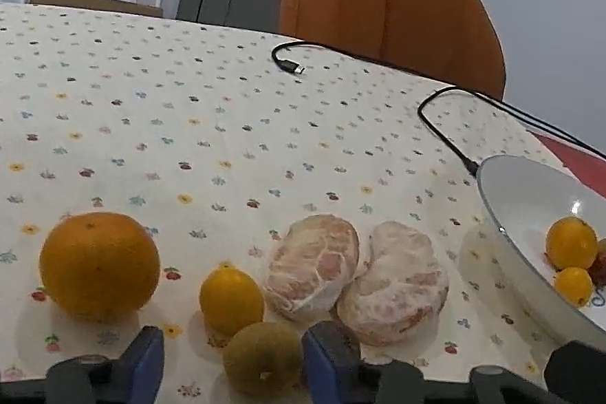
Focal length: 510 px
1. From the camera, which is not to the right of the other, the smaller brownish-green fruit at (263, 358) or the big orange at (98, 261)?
the big orange
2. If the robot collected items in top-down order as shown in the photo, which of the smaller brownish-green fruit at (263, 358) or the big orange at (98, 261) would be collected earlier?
the big orange
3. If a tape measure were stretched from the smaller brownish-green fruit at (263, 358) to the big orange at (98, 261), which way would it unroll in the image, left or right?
left
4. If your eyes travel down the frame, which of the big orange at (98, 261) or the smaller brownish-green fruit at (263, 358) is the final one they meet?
the smaller brownish-green fruit
